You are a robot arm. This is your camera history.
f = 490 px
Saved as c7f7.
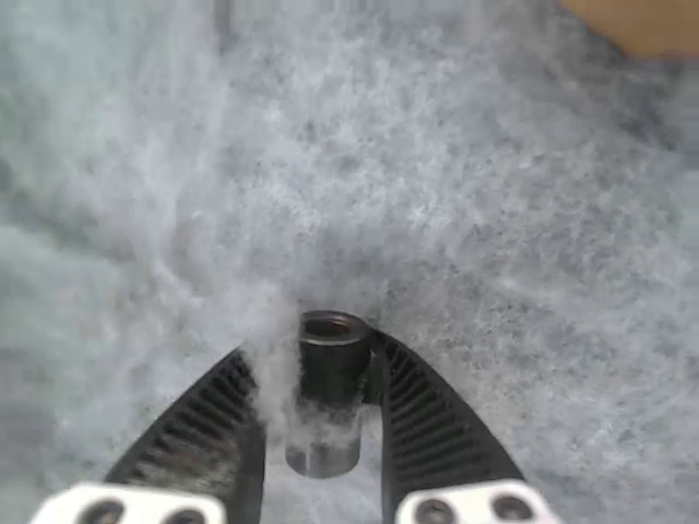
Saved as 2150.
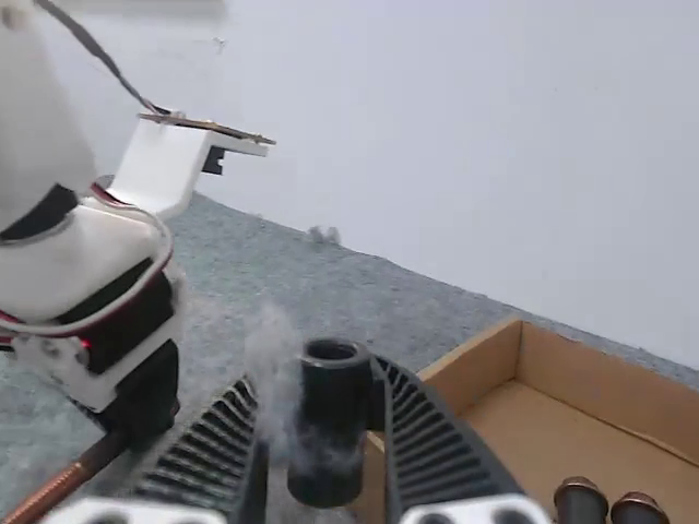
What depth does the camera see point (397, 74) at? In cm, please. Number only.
41.6

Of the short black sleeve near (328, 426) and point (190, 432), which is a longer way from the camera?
short black sleeve near (328, 426)

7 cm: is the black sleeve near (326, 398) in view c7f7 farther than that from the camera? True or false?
true

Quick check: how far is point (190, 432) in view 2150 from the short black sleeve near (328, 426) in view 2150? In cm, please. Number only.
3.2

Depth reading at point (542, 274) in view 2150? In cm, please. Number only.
38.8

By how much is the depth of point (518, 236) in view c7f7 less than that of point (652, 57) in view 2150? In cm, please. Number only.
19.8

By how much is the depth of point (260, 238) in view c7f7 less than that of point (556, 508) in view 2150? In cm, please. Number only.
7.8

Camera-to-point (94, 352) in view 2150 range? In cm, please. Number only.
13.9

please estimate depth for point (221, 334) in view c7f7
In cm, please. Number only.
12.3

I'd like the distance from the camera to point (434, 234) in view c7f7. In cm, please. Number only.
11.7

